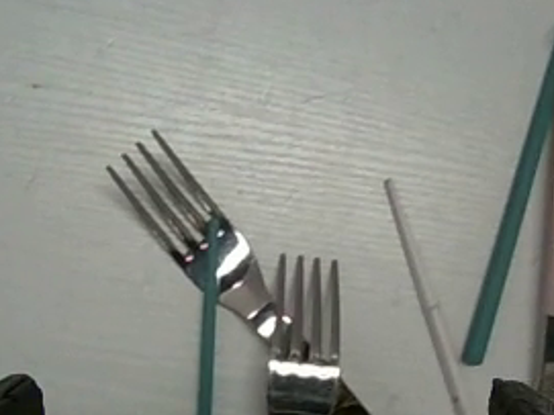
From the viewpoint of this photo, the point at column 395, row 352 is 29.6 cm away.
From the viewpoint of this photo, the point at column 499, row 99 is 31.1 cm away.
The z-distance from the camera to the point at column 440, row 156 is 30.6 cm.
